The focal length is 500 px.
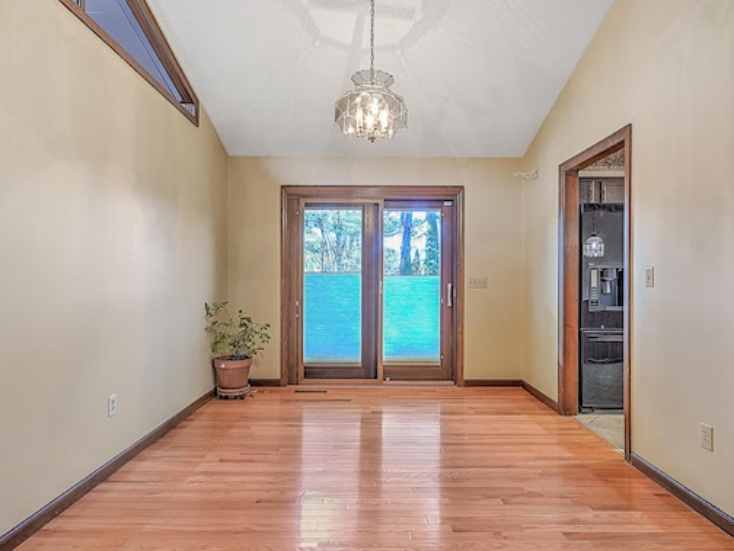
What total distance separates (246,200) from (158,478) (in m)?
3.15

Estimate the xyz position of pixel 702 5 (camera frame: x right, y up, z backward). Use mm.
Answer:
(1665, 1339, -2456)

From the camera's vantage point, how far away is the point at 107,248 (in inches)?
112

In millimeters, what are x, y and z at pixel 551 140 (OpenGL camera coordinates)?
(1669, 1218, -4488)

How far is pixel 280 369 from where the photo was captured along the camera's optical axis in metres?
5.29

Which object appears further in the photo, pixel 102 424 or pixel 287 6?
pixel 287 6

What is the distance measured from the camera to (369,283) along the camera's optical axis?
5.58 m

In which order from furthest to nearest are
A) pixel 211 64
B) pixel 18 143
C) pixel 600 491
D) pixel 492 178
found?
1. pixel 492 178
2. pixel 211 64
3. pixel 600 491
4. pixel 18 143

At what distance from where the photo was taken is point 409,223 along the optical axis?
565 centimetres

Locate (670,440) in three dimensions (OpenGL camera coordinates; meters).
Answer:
(1.66, -0.91, -2.68)

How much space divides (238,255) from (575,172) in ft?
11.1

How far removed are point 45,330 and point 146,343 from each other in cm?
107

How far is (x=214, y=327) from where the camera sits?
4.82m

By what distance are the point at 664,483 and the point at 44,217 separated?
11.3 ft

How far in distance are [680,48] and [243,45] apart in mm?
2880

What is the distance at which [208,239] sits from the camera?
4.67 m

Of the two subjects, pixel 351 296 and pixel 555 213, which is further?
pixel 351 296

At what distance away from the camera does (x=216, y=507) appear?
2.47m

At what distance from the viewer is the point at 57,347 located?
239cm

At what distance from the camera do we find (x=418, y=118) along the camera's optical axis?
4.70m

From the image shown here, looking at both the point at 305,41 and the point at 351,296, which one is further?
the point at 351,296

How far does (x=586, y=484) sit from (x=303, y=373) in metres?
3.35

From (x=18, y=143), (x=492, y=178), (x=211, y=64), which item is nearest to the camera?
(x=18, y=143)
